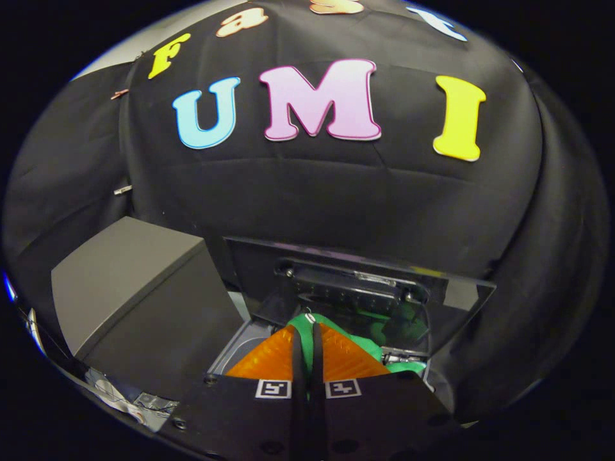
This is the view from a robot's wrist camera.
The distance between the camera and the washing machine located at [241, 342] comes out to thirty-seven centimetres.
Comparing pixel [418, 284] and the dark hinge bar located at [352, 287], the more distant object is the dark hinge bar located at [352, 287].
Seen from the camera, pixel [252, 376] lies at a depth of seven centimetres.
